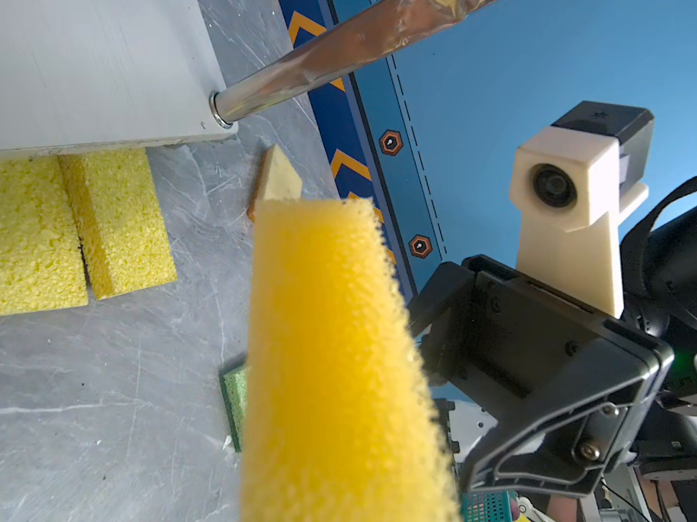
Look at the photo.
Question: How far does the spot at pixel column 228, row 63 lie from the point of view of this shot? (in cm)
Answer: 50.3 centimeters

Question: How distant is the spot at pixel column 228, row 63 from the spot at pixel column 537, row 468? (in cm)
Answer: 50.7 centimeters

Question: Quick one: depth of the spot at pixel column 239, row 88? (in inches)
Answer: 13.3 inches

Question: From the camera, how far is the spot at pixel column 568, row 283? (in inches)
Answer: 8.0 inches

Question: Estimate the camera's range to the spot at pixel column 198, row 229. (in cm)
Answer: 39.1 centimeters

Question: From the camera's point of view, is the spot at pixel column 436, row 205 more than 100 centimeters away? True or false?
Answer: False

